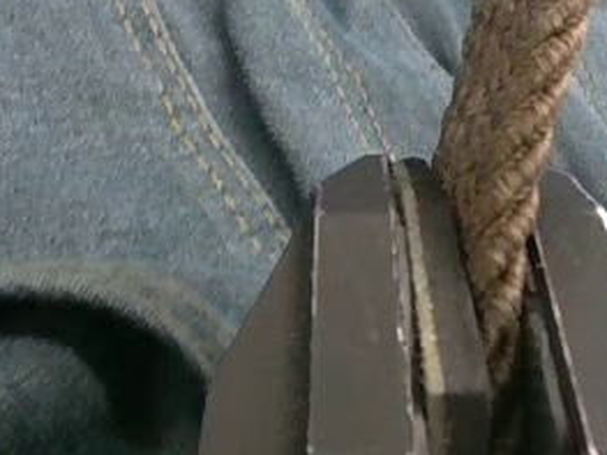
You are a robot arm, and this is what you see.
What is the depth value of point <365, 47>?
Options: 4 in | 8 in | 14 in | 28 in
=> 8 in
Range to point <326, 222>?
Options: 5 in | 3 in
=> 3 in
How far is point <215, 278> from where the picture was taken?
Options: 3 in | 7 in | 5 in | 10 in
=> 5 in
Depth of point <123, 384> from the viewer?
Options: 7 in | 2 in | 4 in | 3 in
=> 4 in
